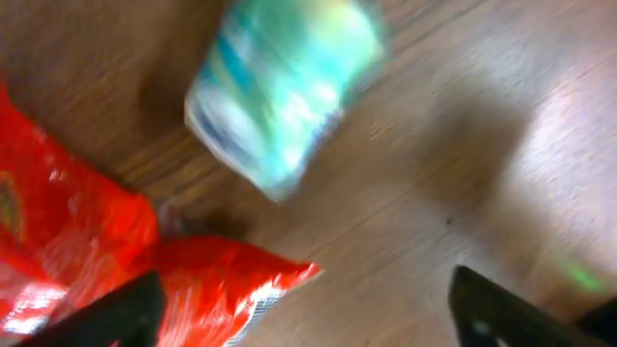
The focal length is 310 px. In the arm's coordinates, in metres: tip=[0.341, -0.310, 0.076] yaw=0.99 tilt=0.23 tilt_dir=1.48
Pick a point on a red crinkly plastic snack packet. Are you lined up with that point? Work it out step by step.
Red crinkly plastic snack packet: at (82, 225)
Going straight down, the gripper lands at: (276, 185)
Error right in the image ≈ -0.080 m
Error up in the image ≈ 0.004 m
Image right, in the arm's axes = (cos(yaw), sin(yaw)) = (cos(0.99), sin(0.99)) = (0.549, 0.836)
Image up, in the arm's axes = (-sin(yaw), cos(yaw)) = (-0.836, 0.549)
Move = error right · image right + error up · image up = -0.080 · (0.549, 0.836) + 0.004 · (-0.836, 0.549) = (-0.047, -0.065) m
New position = tip + move = (0.341, -0.310) + (-0.047, -0.065) = (0.294, -0.375) m
Distance to move = √((-0.047)² + (-0.065)²) = 0.080 m
Lined up (within 0.02 m)? 0.080 ≥ 0.02, so no
